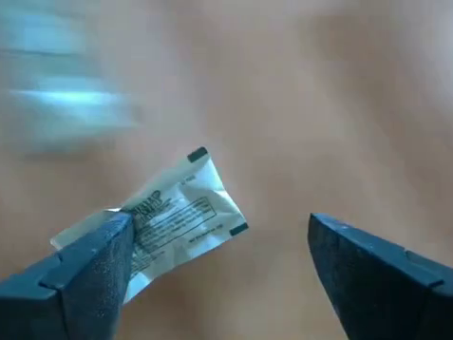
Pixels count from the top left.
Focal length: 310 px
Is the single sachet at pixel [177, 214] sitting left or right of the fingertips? Measured against the claw, the single sachet at pixel [177, 214] lies left.
